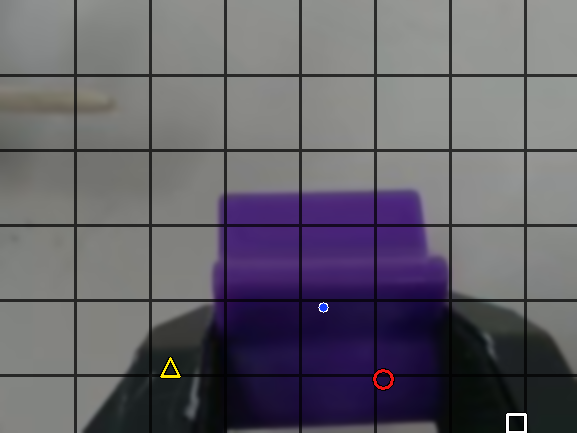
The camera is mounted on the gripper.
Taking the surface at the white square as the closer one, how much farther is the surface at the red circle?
~2.2 centimetres

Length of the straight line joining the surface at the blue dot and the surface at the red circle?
~1.2 centimetres

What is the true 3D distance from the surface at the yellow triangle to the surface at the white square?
~3.5 centimetres

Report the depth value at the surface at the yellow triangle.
~7.1 centimetres

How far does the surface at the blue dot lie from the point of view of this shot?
~8.4 centimetres

